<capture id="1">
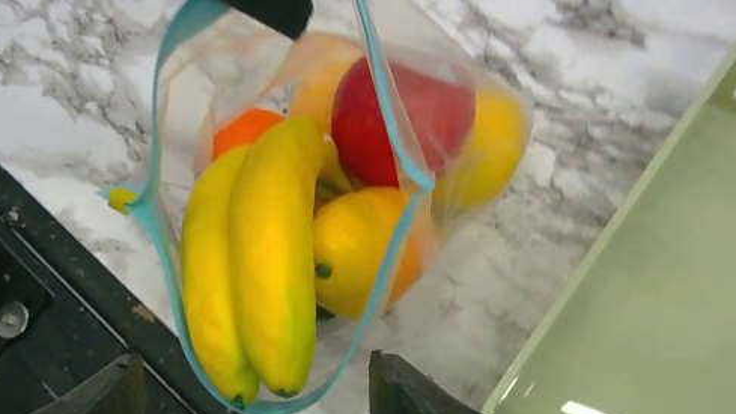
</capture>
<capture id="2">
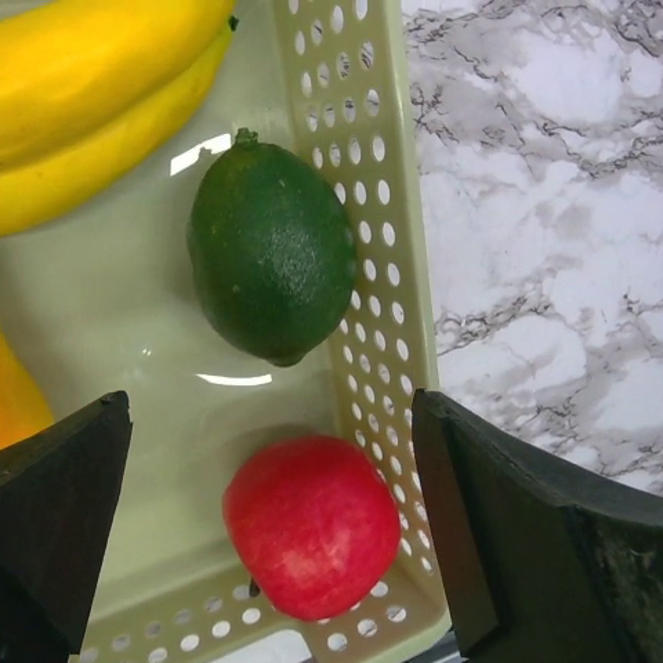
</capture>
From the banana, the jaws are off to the right as seen in the photo.
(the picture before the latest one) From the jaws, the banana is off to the left as seen in the photo.
